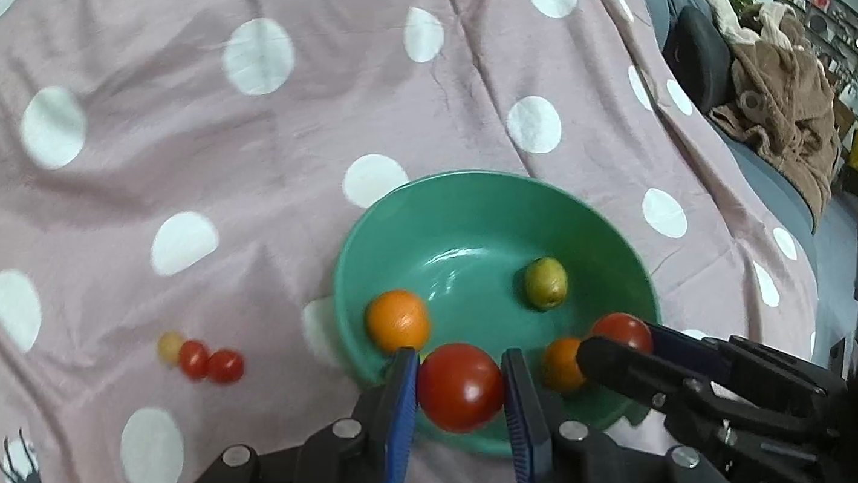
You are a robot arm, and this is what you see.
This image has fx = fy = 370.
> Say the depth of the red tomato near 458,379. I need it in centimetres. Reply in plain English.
The red tomato near 458,379 appears at a camera distance of 10.5 centimetres.
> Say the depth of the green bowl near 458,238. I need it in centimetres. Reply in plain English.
The green bowl near 458,238 appears at a camera distance of 30.9 centimetres.
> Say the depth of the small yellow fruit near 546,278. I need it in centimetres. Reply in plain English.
The small yellow fruit near 546,278 appears at a camera distance of 28.5 centimetres.
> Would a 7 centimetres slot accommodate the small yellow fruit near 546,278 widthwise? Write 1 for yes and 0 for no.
1
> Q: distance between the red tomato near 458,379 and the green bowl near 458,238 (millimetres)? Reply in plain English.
Between the red tomato near 458,379 and the green bowl near 458,238, the distance is 212 millimetres.
